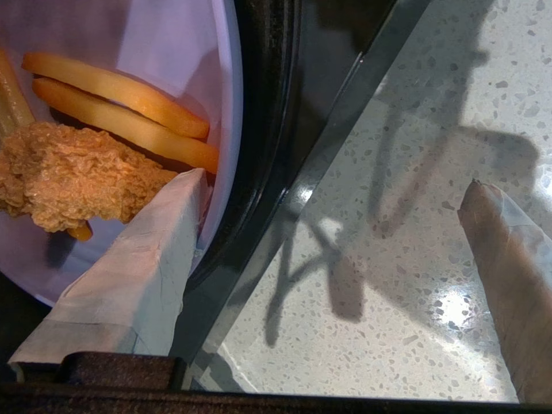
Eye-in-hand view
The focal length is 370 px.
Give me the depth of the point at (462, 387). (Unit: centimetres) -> About 17.1 cm.
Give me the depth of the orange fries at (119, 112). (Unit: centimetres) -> About 13.2 cm.
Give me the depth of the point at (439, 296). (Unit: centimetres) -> About 16.5 cm.
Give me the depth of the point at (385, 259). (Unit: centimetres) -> About 17.4 cm.
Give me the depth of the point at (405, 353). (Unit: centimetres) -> About 18.2 cm.
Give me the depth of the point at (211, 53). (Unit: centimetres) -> About 12.7 cm.
